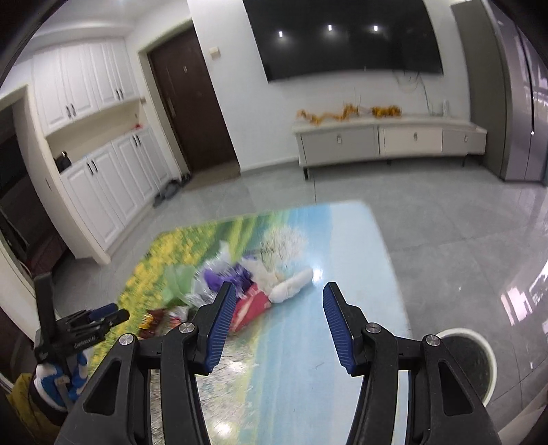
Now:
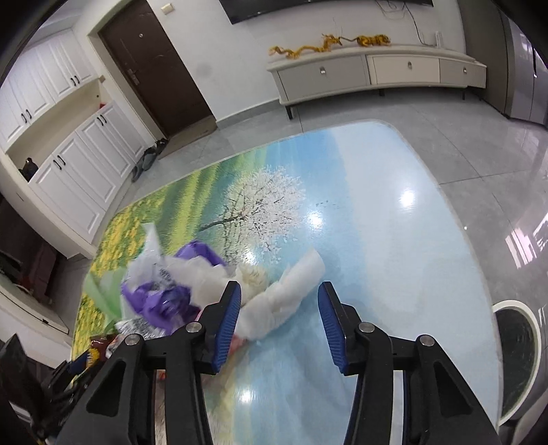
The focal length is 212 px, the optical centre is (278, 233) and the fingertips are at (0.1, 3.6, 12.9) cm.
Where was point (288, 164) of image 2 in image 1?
[300, 225]
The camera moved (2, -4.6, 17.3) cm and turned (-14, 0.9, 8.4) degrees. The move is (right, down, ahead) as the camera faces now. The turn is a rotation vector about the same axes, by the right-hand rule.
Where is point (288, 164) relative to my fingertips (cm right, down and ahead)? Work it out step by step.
In image 1: (300, 225)
Lens distortion: small
With the camera's turn undone = (300, 225) rotated by (14, -0.9, -8.4) degrees = (292, 169)
Shift in y = 169 - 164 = 5 px, too small to triangulate
Depth by eye ≈ 23.8 cm
Right of the camera ≈ 1.2 cm
Down from the camera ≈ -8.0 cm
Offset = (right, down, depth) - fingertips = (1.2, -8.0, 23.8) - (0.1, 3.6, 12.9) = (1.1, -11.6, 10.9) cm
Between the fingers? no
